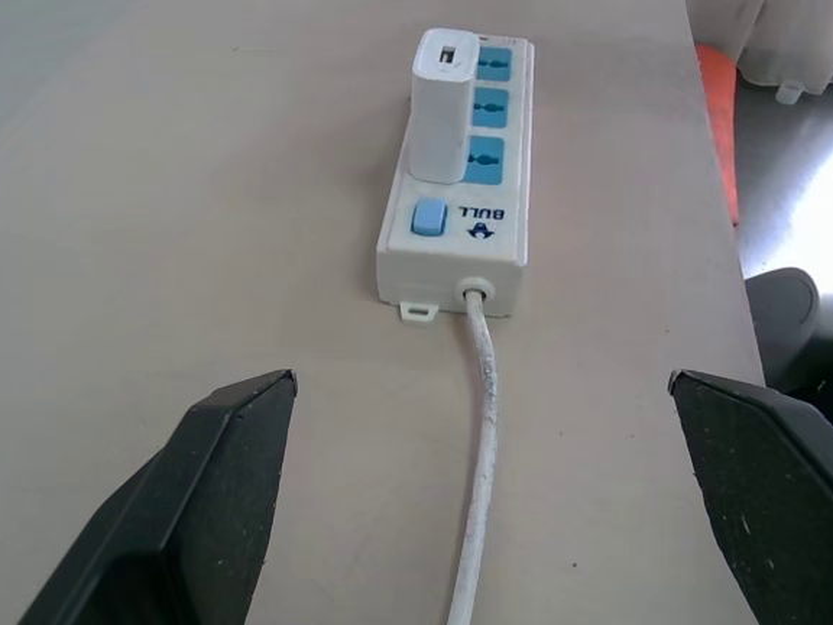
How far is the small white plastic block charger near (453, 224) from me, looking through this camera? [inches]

8.7in

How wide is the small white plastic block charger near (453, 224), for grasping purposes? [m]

0.056m

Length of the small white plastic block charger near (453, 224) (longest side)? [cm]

10.8cm

